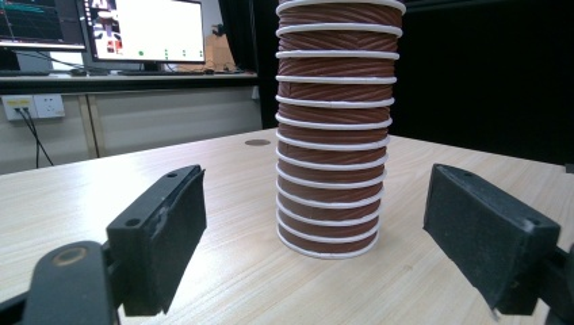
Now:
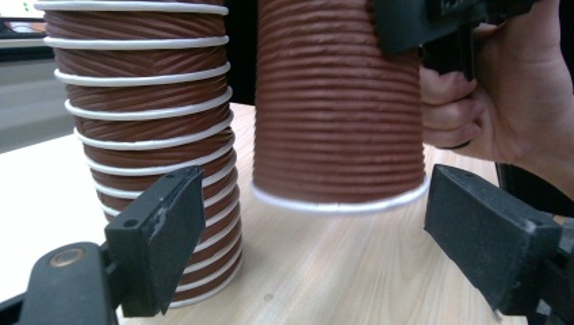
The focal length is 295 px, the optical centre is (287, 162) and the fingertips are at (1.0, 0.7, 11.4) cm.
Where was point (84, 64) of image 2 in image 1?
[308, 41]
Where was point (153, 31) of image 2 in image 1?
[363, 18]
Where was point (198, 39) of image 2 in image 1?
[389, 27]
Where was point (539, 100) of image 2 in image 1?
out of view
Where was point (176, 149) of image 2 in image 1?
[358, 112]
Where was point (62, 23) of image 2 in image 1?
[298, 14]
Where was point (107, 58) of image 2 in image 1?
[326, 36]
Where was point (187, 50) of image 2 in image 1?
[380, 34]
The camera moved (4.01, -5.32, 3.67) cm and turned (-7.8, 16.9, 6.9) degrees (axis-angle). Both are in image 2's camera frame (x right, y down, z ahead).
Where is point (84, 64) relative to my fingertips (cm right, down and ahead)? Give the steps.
In image 1: (308, 41)
Lens distortion: small
Corrected for the turn = (308, 41) rotated by (7.8, -16.9, -6.9) degrees = (199, -10)
Shift in x = 199 - 84 = 115 px
Pixels from centre = 199 - 287 = -88 px
Depth = (focal length × move right - pixels from centre × move ahead) / shift = (295 × 4.01 - (-88) × 3.67) / 115 = (1182.95 - (-322.96)) / 115 = 1505.91 / 115 = 13.1 cm
Right of the camera = (x - centre x) × depth / focal length = (84 - 287) × 13.1 / 295 = -9.0 cm
Down from the camera = (y - centre y) × depth / focal length = (64 - 162) × 13.1 / 295 = -4.4 cm
Offset = (right, down, depth) - fingertips = (-9.0, -4.4, 13.1) - (1.0, 0.7, 11.4) = (-10.0, -5.1, 1.7) cm
Between the fingers? no
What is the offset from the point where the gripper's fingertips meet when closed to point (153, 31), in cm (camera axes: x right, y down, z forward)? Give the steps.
In image 1: (363, 18)
Lens distortion: small
Corrected for the turn = (363, 18) rotated by (7.8, -16.9, -6.9) degrees = (256, -35)
Shift in x = 256 - 153 = 103 px
Pixels from centre = 256 - 287 = -31 px
Depth = (focal length × move right - pixels from centre × move ahead) / shift = (295 × 4.01 - (-31) × 3.67) / 103 = (1182.95 - (-113.77)) / 103 = 1296.72 / 103 = 12.6 cm
Right of the camera = (x - centre x) × depth / focal length = (153 - 287) × 12.6 / 295 = -5.7 cm
Down from the camera = (y - centre y) × depth / focal length = (31 - 162) × 12.6 / 295 = -5.6 cm
Offset = (right, down, depth) - fingertips = (-5.7, -5.6, 12.6) - (1.0, 0.7, 11.4) = (-6.7, -6.3, 1.2) cm
Between the fingers? no
